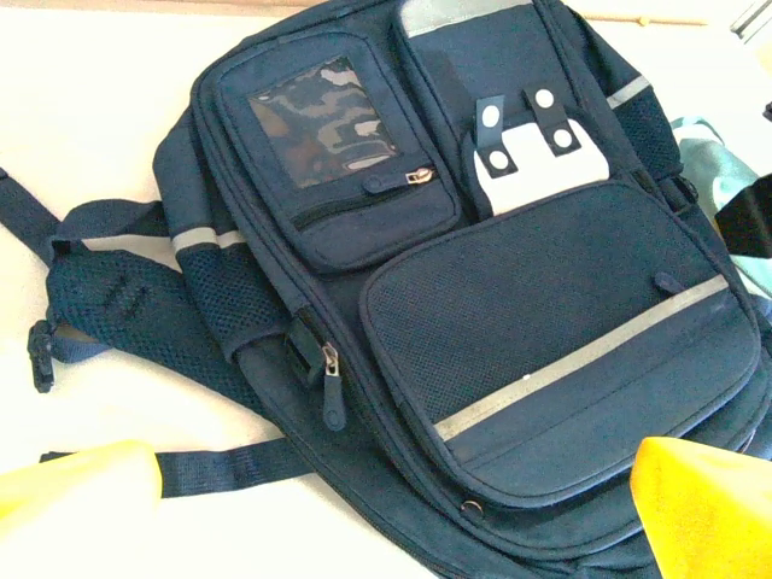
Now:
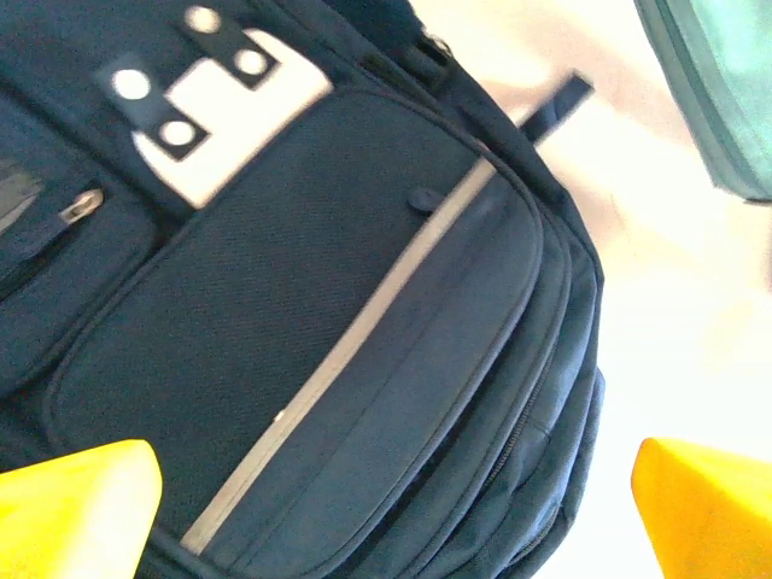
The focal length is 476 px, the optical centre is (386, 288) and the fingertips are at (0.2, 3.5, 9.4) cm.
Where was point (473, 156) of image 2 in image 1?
[711, 268]
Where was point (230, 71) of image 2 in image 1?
[546, 137]
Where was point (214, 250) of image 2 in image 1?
[500, 246]
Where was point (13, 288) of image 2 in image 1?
[356, 206]
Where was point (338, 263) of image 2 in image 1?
[591, 295]
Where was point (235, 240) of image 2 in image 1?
[519, 246]
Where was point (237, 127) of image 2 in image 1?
[536, 174]
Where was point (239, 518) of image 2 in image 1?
[480, 431]
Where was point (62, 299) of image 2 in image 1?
[384, 228]
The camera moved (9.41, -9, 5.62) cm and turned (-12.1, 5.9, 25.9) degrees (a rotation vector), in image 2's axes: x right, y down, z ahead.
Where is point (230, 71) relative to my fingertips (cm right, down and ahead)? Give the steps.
Match in image 1: (546, 137)
Lens distortion: small
With the camera's turn undone = (546, 137) rotated by (12.1, -5.9, -25.9) degrees = (397, -26)
Shift in x = 397 - 230 = 167 px
Pixels from centre = 397 - 386 = 11 px
Depth = (focal length * move right - pixels from centre * move ahead) / shift = (476 * 9.41 - 11 * 5.62) / 167 = (4479.16 - 61.82) / 167 = 4417.34 / 167 = 26.5 cm
Right of the camera ≈ -8.8 cm
Down from the camera ≈ -12.2 cm
From the fingertips = (right, down, depth) - fingertips = (-8.8, -12.2, 26.5) - (0.2, 3.5, 9.4) = (-9.0, -15.7, 17.1) cm
Between the fingers? no
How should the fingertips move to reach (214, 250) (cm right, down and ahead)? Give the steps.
Match in image 1: (500, 246)
Lens distortion: small
With the camera's turn undone = (500, 246) rotated by (12.1, -5.9, -25.9) degrees = (402, 109)
Shift in x = 402 - 214 = 188 px
Pixels from centre = 402 - 386 = 16 px
Depth = (focal length * move right - pixels from centre * move ahead) / shift = (476 * 9.41 - 16 * 5.62) / 188 = (4479.16 - 89.92) / 188 = 4389.24 / 188 = 23.3 cm
Right of the camera = (x - centre x) * depth / focal length = (214 - 386) * 23.3 / 476 = -8.4 cm
Down from the camera = (y - centre y) * depth / focal length = (250 - 288) * 23.3 / 476 = -1.9 cm
From the fingertips = (right, down, depth) - fingertips = (-8.4, -1.9, 23.3) - (0.2, 3.5, 9.4) = (-8.6, -5.4, 13.9) cm
Between the fingers? no
